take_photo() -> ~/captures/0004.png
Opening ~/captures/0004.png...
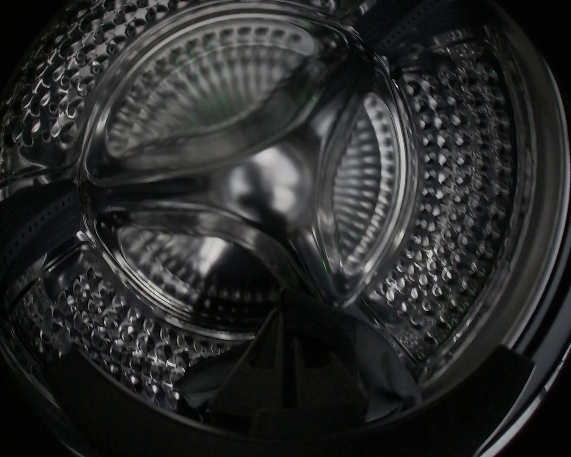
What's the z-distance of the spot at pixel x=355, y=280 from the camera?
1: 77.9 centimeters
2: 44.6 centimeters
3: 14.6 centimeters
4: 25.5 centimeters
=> 4
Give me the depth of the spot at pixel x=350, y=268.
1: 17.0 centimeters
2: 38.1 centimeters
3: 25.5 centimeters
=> 3
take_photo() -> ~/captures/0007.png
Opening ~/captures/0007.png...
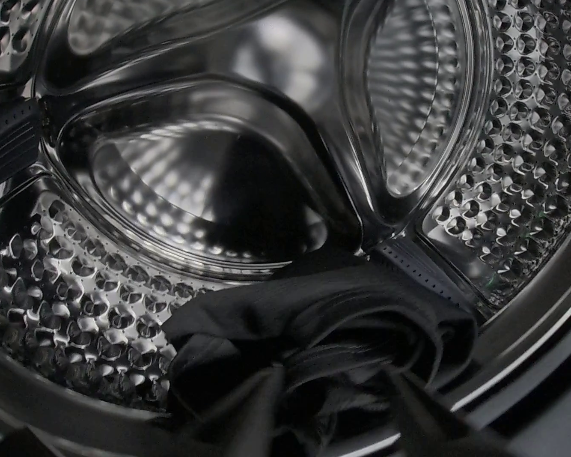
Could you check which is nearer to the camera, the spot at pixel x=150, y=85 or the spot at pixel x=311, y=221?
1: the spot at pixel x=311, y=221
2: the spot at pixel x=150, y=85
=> 2
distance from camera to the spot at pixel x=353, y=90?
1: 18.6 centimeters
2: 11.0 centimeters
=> 1
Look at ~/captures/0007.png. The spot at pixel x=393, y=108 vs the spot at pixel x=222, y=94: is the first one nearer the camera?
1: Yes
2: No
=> 2
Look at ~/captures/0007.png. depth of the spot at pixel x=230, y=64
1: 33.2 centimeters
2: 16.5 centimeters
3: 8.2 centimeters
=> 2
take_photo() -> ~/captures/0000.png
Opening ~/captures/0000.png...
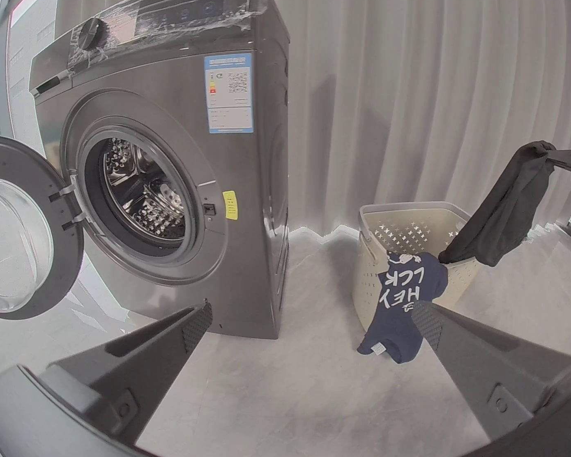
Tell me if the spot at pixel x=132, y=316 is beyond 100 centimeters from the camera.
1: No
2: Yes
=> 1
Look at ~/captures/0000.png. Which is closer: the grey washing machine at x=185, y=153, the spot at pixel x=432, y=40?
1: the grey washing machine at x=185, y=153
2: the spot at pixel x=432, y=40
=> 1
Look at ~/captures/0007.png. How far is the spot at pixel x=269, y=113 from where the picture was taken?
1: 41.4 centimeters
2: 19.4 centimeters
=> 2
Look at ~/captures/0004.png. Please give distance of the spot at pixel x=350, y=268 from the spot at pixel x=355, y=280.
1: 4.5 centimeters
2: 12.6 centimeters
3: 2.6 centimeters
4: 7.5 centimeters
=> 3
